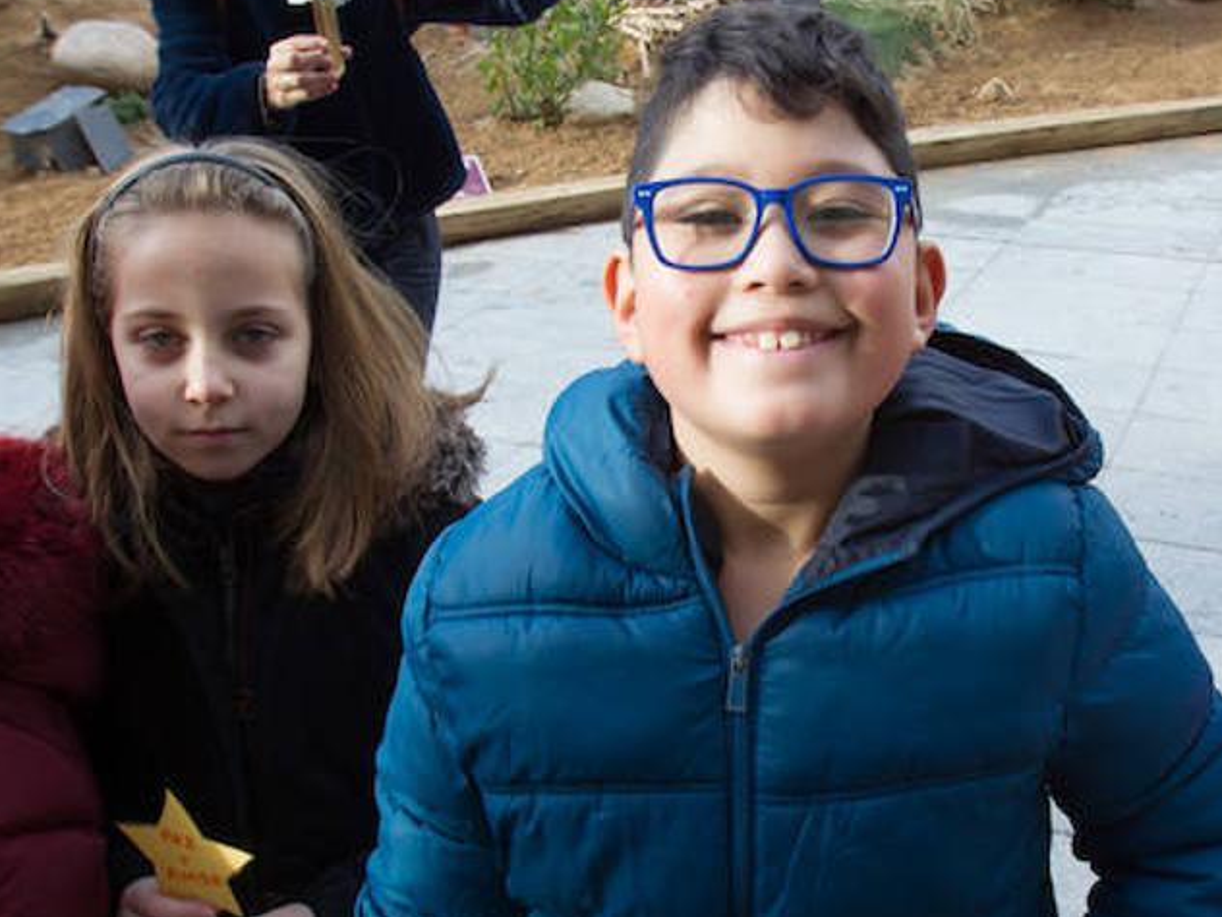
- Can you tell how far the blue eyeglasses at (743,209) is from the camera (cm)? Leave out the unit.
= 85.6
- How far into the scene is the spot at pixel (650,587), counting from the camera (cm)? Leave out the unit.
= 89.1
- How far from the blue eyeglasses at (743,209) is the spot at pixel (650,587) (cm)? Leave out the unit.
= 18.2
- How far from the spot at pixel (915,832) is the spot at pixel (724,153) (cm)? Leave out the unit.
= 33.1
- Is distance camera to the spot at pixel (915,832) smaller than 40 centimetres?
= no
